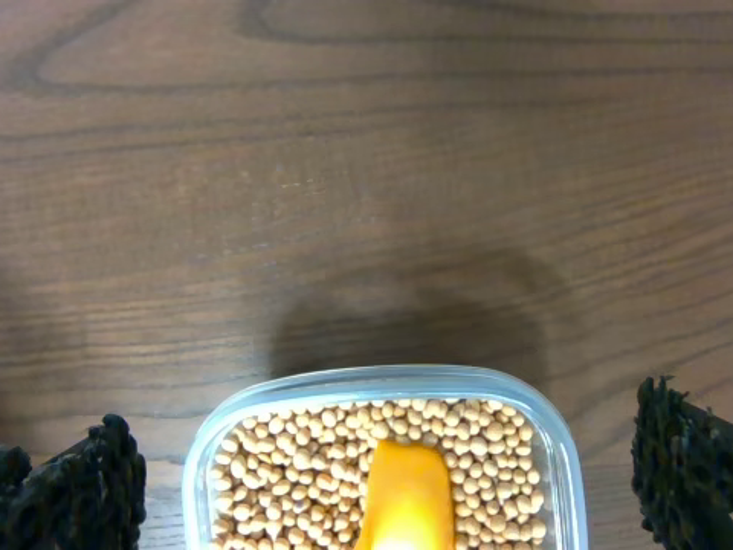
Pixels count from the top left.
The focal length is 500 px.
Query: To aim at the yellow scoop, where should the TCP go, across and up or down? I need it in centimeters. Roughly is fine. Reply in plain English.
Result: 1 centimeter to the right and 9 centimeters down.
